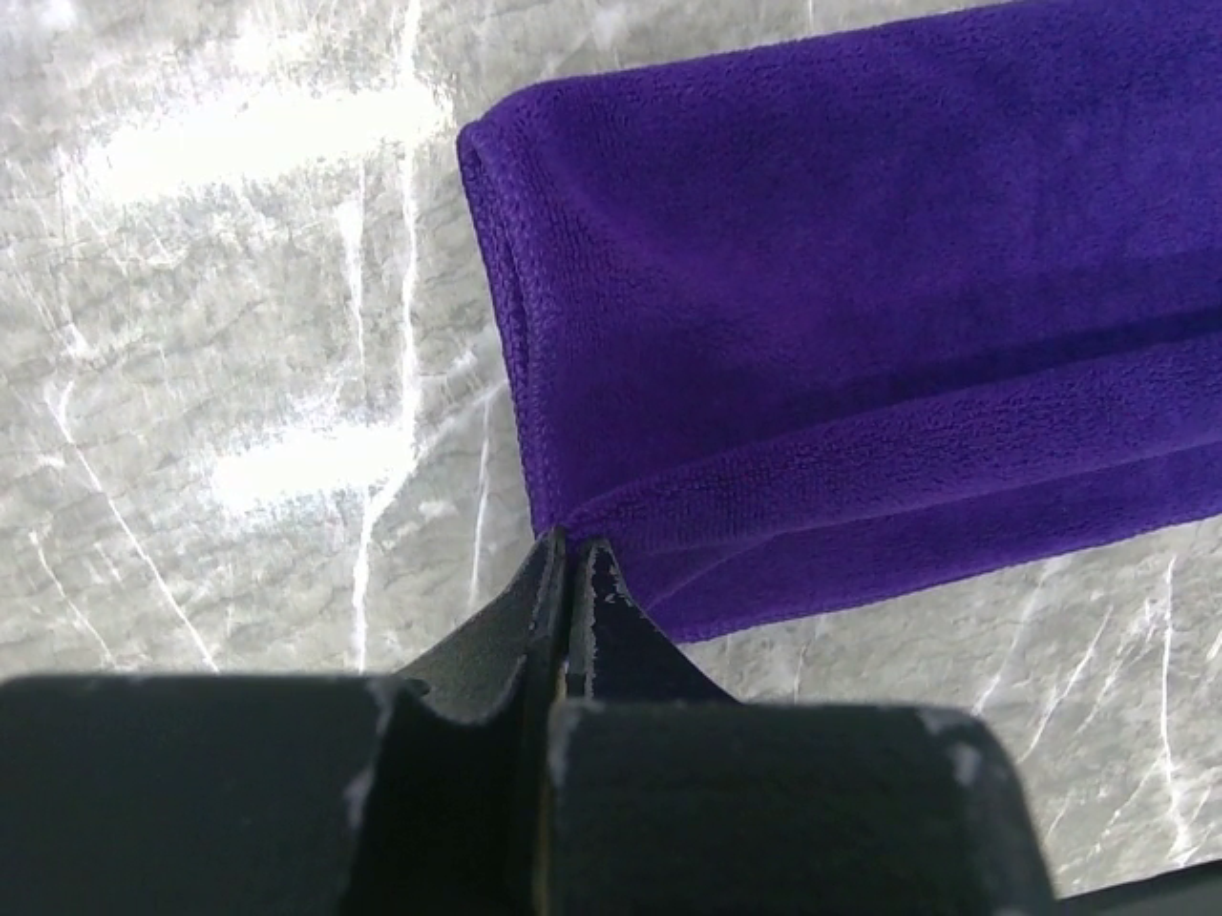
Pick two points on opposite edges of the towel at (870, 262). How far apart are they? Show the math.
True span ≈ 14.7 cm
Edge pixels: (832, 36), (925, 587)
Apparent span = √((925 - 832)² + (587 - 36)²) = 559 px
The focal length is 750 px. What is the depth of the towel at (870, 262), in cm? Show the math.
Depth = focal length · true span / apparent span = 750 · 14.7 / 559 = 19.7 cm
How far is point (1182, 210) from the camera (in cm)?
18.6
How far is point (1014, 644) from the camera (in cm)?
24.1
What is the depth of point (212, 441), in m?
0.182
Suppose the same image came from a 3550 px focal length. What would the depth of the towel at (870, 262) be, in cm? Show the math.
Depth = focal length · true span / apparent span = 3550 · 14.7 / 559 = 93.4 cm
